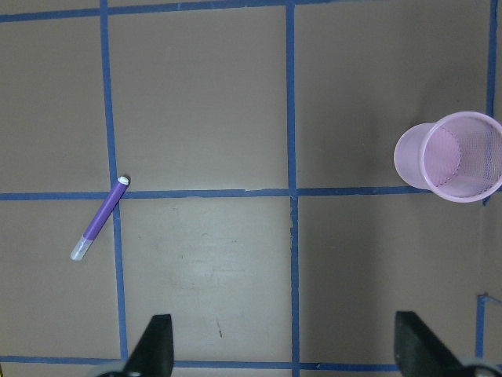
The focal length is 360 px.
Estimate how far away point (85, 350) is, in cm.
51.8
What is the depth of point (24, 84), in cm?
48.5
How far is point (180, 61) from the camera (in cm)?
46.7
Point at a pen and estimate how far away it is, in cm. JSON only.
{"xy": [121, 184], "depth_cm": 47.6}
